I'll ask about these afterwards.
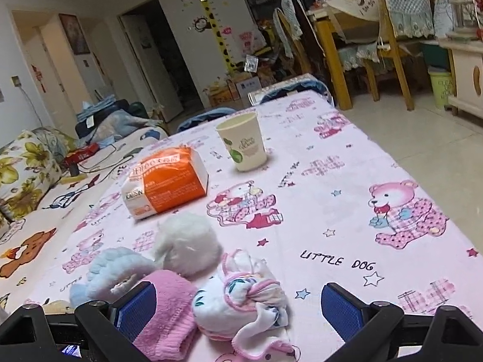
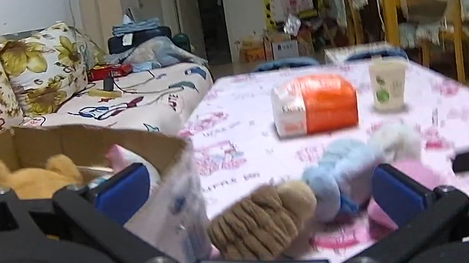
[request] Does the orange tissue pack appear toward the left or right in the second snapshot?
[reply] right
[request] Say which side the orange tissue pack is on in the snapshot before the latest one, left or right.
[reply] left
